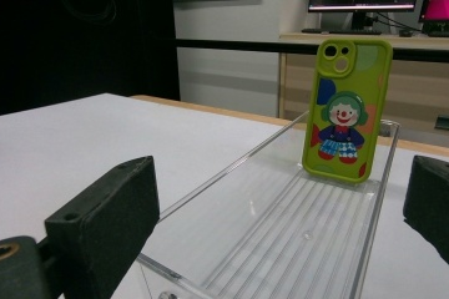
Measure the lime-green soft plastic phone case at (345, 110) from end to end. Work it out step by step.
Real size ≈ 14.6 cm
Endpoints: (334, 177), (357, 40)
Apparent size = √((357 - 334)² + (177 - 40)²) = 139 px
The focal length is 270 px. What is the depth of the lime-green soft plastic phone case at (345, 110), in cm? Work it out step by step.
Depth = focal length · real size / apparent size = 270 · 14.6 / 139 = 28.4 cm
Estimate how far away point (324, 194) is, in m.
0.281
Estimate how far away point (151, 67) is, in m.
1.588
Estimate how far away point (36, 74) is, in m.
1.233
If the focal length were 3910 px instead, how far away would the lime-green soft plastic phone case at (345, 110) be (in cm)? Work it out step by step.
Depth = focal length · real size / apparent size = 3910 · 14.6 / 139 = 410.7 cm
